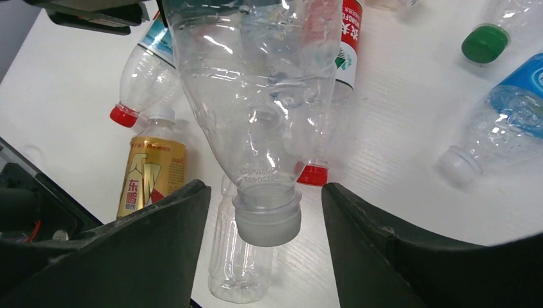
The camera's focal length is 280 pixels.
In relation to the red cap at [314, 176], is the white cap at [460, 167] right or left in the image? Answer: Right
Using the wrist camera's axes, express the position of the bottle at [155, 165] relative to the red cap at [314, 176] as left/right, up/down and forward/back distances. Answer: 6.8 inches left, 0.4 inches up, 1.5 inches forward
